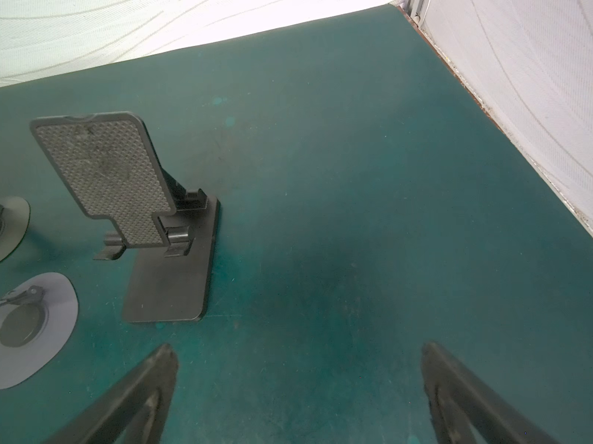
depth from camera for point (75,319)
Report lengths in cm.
About 22.1 cm.
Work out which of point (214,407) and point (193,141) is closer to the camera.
Point (214,407).
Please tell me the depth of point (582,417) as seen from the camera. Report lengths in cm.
About 17.1 cm.
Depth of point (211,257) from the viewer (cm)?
About 23.5 cm.
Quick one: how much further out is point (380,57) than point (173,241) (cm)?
About 15.3 cm.
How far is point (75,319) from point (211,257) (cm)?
About 12.6 cm.
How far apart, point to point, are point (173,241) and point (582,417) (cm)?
About 31.1 cm.
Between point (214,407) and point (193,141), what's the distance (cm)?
About 25.9 cm.
